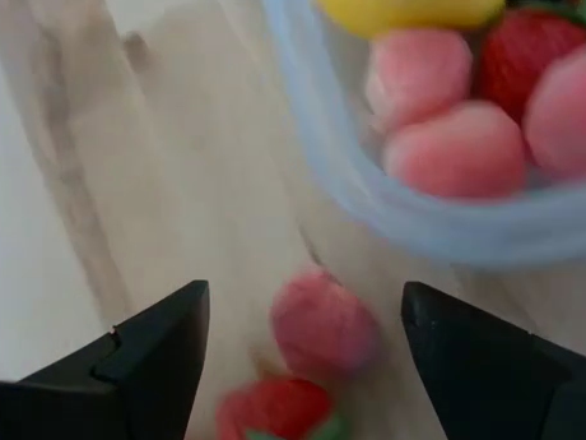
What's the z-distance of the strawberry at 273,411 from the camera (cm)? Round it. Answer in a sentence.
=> The strawberry at 273,411 sits 10 cm from the camera.
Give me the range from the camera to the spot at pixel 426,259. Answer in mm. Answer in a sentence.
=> Measured from the camera, the spot at pixel 426,259 is 123 mm away.
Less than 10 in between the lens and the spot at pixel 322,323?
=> Yes.
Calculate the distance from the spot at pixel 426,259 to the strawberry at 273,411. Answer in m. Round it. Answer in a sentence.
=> distance from the spot at pixel 426,259 to the strawberry at 273,411 is roughly 0.06 m
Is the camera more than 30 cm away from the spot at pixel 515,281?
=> No.
